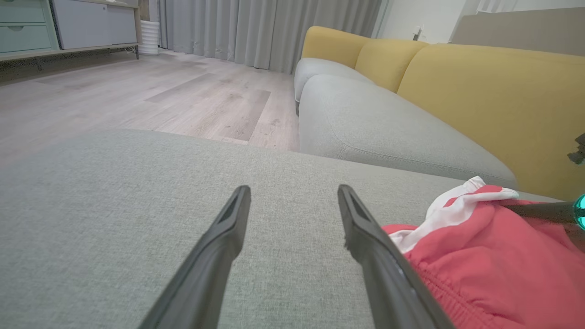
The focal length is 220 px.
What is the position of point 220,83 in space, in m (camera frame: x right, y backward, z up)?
(-0.678, -2.123, 0.870)

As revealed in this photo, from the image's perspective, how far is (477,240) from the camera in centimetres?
18.8

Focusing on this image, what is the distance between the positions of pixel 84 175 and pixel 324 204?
251 mm

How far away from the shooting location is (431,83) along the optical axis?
1144 millimetres

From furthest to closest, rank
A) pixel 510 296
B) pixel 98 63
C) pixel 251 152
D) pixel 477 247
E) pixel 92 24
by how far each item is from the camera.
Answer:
1. pixel 98 63
2. pixel 92 24
3. pixel 251 152
4. pixel 477 247
5. pixel 510 296

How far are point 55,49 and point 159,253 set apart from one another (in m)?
2.187

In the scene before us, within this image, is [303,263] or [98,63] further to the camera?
[98,63]

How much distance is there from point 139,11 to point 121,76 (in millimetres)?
1029

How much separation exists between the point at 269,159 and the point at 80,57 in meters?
2.752

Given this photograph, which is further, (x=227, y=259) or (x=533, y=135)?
(x=533, y=135)

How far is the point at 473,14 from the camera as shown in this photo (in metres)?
1.369

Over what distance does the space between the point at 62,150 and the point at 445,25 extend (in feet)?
7.148

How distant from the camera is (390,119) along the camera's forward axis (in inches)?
27.01

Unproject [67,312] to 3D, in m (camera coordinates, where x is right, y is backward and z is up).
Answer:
(-0.128, -0.119, -0.079)

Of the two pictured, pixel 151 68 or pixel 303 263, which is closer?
pixel 303 263

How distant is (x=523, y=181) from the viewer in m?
0.619

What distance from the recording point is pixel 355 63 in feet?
8.139

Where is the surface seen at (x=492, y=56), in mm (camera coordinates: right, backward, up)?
(781, -831, 458)

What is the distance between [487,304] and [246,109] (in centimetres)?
164.3

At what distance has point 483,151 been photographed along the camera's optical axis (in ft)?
2.158

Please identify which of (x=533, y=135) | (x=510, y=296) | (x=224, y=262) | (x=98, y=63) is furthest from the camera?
(x=98, y=63)

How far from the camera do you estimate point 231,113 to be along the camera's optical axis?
149.9 cm

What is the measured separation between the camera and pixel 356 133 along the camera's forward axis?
580 millimetres
